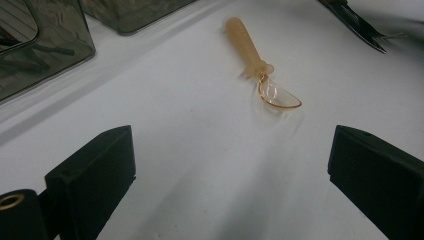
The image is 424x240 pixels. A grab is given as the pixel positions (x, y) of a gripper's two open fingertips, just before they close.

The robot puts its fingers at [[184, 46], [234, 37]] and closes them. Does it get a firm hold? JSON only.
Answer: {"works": false, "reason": "finger_hits_object"}

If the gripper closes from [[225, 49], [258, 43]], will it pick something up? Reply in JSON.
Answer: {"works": true}

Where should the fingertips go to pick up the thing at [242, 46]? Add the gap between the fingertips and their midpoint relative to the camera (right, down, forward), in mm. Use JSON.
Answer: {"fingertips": [[229, 57], [263, 51]], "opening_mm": 37, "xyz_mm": [34, -64, 210]}

